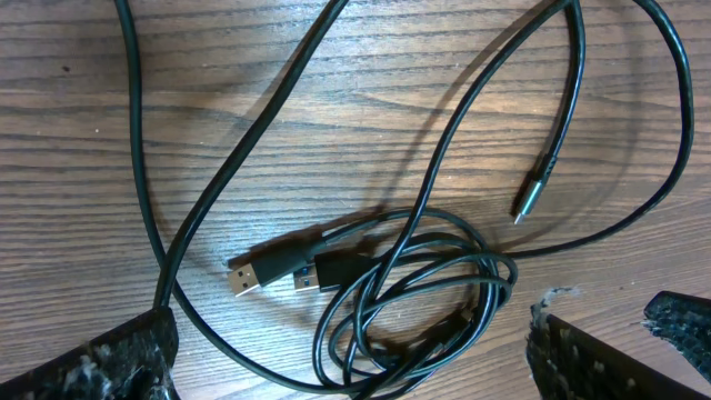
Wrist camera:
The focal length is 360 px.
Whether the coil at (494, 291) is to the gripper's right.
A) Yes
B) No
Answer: A
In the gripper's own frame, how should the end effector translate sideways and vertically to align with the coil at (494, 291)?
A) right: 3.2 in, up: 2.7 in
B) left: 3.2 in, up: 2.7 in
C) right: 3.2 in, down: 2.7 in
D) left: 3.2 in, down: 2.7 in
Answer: C
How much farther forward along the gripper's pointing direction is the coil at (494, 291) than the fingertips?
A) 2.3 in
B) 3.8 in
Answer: B
